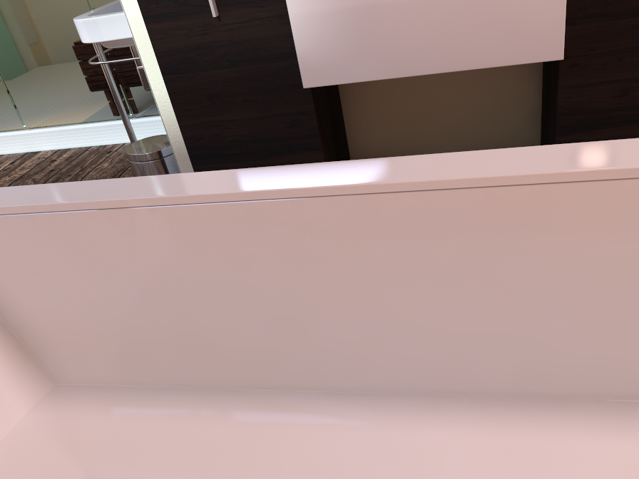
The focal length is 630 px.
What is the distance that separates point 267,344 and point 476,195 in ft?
1.43

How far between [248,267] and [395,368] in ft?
0.95

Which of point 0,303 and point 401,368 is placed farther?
point 0,303

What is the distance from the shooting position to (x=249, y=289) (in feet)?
3.31

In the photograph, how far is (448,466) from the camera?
89 centimetres

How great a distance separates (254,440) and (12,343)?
520 mm

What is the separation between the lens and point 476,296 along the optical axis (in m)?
0.93

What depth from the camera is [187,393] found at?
1.12 meters

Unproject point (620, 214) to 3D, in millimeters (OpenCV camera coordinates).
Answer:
(383, -32, 819)

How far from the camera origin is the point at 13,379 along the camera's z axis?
114 centimetres

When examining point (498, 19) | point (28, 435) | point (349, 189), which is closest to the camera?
point (349, 189)

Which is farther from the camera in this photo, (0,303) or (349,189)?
(0,303)

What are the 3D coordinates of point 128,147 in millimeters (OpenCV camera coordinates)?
(-753, -364, 2495)

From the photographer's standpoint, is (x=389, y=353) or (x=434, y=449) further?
(x=389, y=353)

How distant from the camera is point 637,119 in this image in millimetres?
1617

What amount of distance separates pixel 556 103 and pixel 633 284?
35.0 inches

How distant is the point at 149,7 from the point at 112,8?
3.32 ft

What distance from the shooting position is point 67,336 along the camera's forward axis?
1.15 m

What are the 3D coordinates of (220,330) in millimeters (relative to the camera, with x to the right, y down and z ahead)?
(-168, 155, 1067)

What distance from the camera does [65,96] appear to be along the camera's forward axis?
3475 mm

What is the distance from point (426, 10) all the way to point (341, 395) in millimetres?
930

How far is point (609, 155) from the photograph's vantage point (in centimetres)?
82

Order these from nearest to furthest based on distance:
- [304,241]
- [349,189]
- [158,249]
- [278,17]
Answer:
[349,189], [304,241], [158,249], [278,17]
